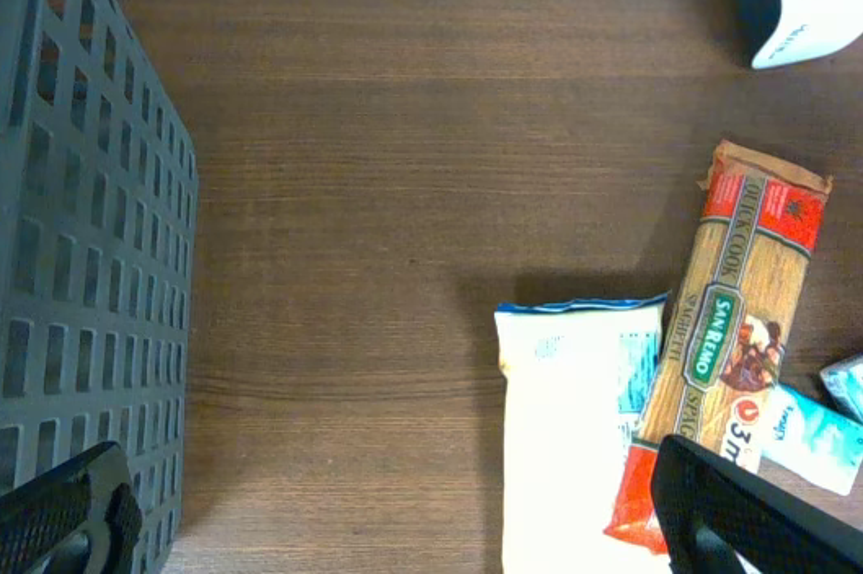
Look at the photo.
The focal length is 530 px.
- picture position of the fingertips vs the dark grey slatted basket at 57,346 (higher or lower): Lower.
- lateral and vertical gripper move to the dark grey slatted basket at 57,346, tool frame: Left by 5.1 inches, down by 1.6 inches.
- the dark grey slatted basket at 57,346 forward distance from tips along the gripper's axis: 3.9 inches.
